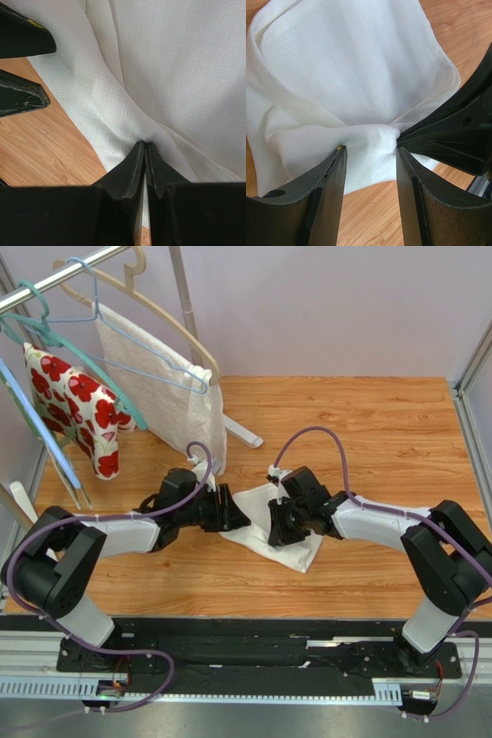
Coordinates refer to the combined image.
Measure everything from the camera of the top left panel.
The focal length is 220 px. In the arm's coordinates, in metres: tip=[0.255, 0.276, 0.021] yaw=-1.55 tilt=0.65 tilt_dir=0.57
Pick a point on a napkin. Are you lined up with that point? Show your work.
Napkin: at (239, 77)
Where the gripper would land if it went straight down: (151, 141)
Error right in the image ≈ 0.053 m
Error up in the image ≈ 0.049 m
Image right, in the arm's axes = (cos(yaw), sin(yaw)) = (cos(-1.55), sin(-1.55)) = (0.021, -1.000)
Image up, in the arm's axes = (-sin(yaw), cos(yaw)) = (1.000, 0.021)
Move = error right × image right + error up × image up = 0.053 × (0.021, -1.000) + 0.049 × (1.000, 0.021) = (0.050, -0.052) m
New position = tip + move = (0.255, 0.276) + (0.050, -0.052) = (0.305, 0.224) m
Distance to move = √(0.050² + (-0.052)²) = 0.072 m
Lined up (within 0.02 m)? 0.072 ≥ 0.02, so no
